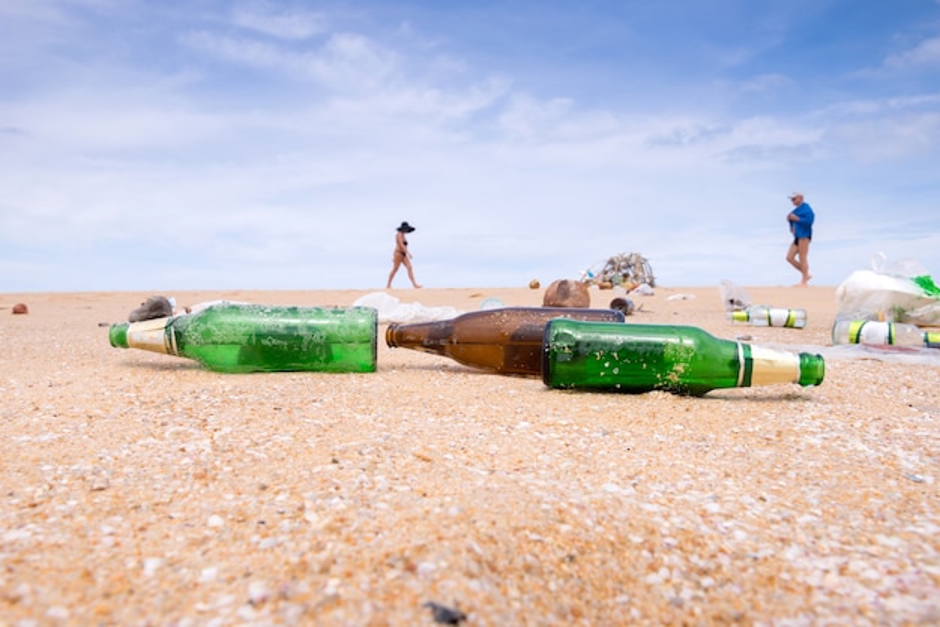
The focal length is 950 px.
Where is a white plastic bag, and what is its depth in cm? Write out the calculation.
Pixel: (403, 309)
Opposite edges: (355, 302), (460, 314)
Span in the image = √((460 − 355)² + (314 − 302)²) = 106 px
Actual span ≈ 16.5 cm
Distance = focal length × actual span / span in the image = 950 × 16.5 / 106 = 147.9 cm
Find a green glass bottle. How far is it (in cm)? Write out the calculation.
Pixel: (662, 359)
Opposite edges: (542, 353), (825, 368)
Span in the image = √((825 − 542)² + (368 − 353)²) = 283 px
Actual span ≈ 24.6 cm
Distance = focal length × actual span / span in the image = 950 × 24.6 / 283 = 82.6 cm
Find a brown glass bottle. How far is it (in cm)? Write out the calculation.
Pixel: (493, 335)
Opposite edges: (388, 344), (622, 320)
Span in the image = √((622 − 388)² + (344 − 320)²) = 235 px
Actual span ≈ 23.3 cm
Distance = focal length × actual span / span in the image = 950 × 23.3 / 235 = 94.2 cm
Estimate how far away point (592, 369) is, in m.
0.829
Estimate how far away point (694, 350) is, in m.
0.823
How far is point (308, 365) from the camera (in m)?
0.907
